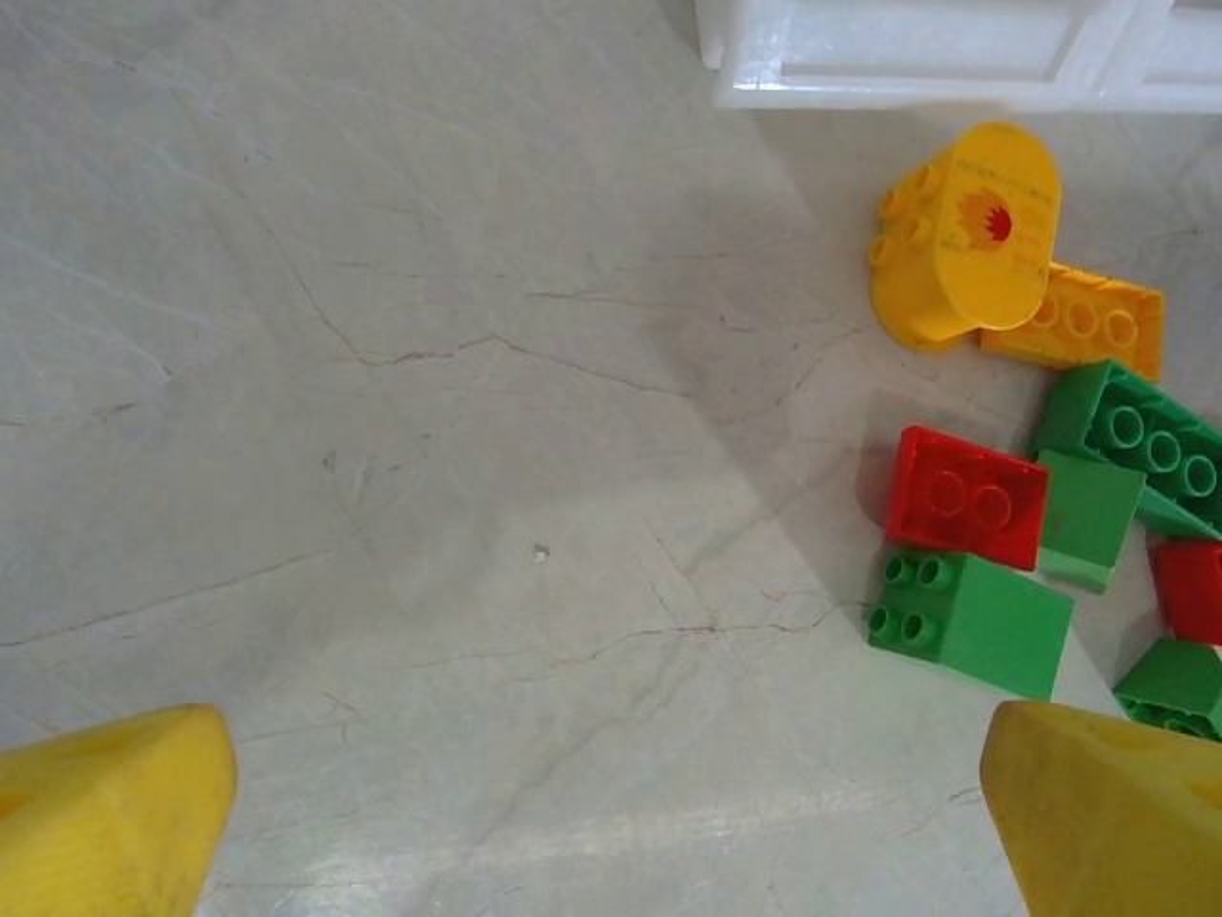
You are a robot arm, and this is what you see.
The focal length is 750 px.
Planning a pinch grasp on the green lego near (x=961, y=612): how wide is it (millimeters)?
31 millimeters
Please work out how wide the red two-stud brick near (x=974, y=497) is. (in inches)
1.2 inches
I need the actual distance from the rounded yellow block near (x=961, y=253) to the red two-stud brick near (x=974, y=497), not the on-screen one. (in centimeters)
7.0 centimeters
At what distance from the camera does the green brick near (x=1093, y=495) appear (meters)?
0.220 meters
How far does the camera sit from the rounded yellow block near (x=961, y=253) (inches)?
8.3 inches
